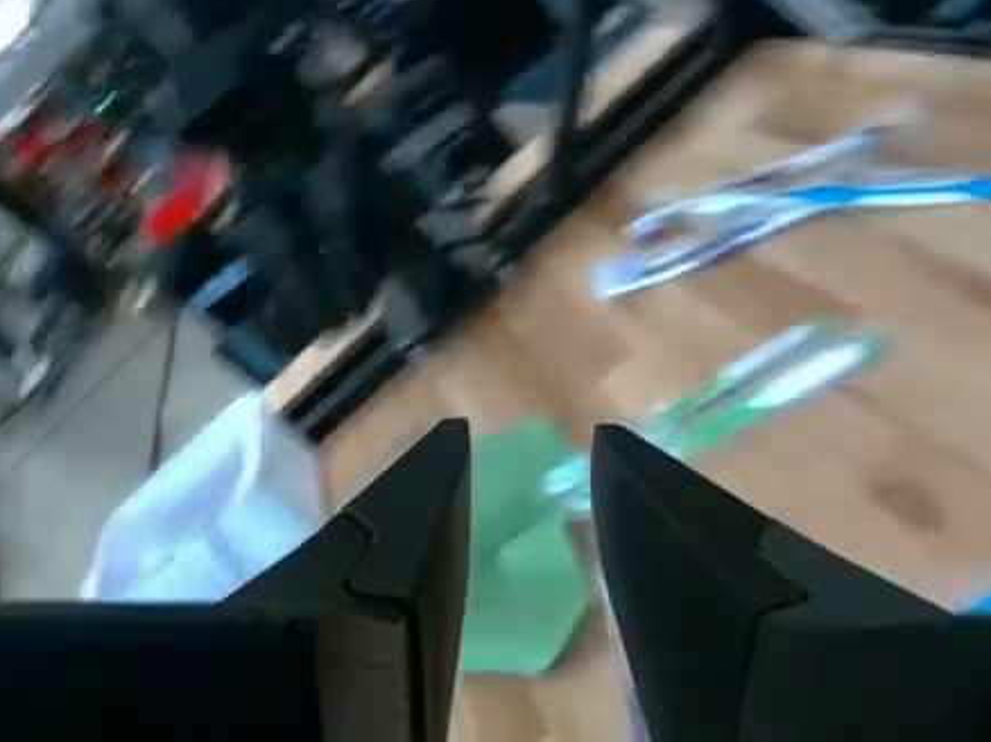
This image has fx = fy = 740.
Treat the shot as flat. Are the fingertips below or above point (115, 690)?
above
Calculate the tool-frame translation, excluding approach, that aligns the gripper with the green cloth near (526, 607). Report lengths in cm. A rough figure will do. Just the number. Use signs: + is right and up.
(2, -22)
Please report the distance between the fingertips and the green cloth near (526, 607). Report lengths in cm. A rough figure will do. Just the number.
32
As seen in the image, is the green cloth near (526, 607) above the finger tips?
no
